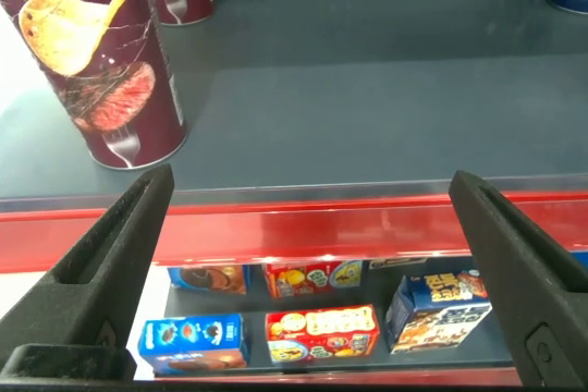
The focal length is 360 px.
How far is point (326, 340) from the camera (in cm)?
48.9
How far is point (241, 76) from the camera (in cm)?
28.7
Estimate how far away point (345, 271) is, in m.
0.57
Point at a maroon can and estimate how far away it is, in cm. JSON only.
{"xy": [90, 37], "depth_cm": 16.9}
